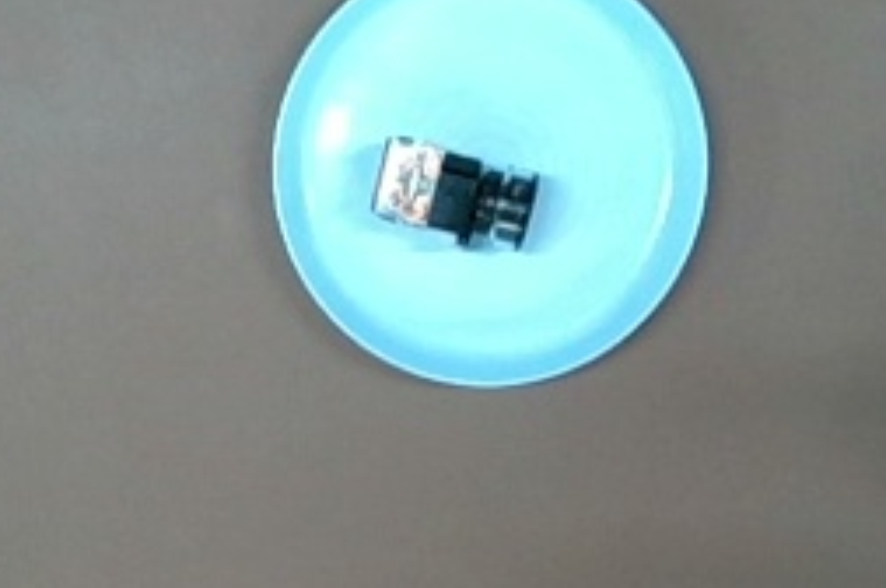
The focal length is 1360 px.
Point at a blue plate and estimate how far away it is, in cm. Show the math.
Pixel: (495, 50)
Endpoints: (335, 321), (644, 11)
Size in the image = √((644 - 335)² + (321 - 11)²) = 438 px
Physical size ≈ 18.6 cm
Distance from the camera = focal length × physical size / size in the image = 1360 × 18.6 / 438 = 57.8 cm
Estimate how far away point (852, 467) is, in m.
0.618
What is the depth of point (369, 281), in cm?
60.5
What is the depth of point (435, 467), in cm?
62.5
